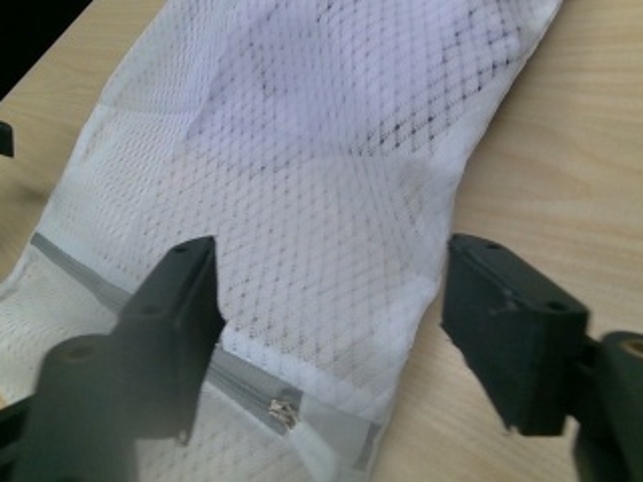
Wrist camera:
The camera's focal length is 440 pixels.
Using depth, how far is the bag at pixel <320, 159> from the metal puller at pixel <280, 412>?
10.9 centimetres.

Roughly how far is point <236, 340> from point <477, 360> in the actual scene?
11.9 centimetres.

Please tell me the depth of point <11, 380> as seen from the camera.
23.9 centimetres.

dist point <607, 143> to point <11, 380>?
31.8 centimetres.

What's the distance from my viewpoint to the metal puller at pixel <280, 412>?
16.4 centimetres.

